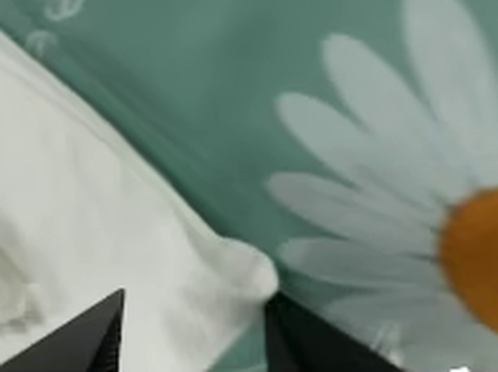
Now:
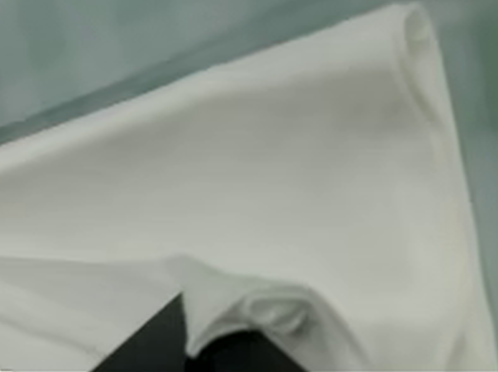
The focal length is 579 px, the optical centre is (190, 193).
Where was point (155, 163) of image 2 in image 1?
out of view
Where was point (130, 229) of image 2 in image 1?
out of view
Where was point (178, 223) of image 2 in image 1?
out of view
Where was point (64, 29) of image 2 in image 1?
out of view
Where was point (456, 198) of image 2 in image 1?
out of view
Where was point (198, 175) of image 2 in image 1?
out of view
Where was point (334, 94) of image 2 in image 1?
out of view
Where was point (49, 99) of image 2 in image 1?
out of view
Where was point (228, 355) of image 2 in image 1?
on the gripper
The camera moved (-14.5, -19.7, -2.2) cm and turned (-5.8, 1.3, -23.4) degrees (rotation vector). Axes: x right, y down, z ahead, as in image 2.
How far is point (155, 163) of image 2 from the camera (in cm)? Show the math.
Same point in image 1: out of view, so can't triangulate
Estimated depth ≈ 25.7 cm
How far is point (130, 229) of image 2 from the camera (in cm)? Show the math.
Same point in image 1: out of view, so can't triangulate
Estimated depth ≈ 27.4 cm
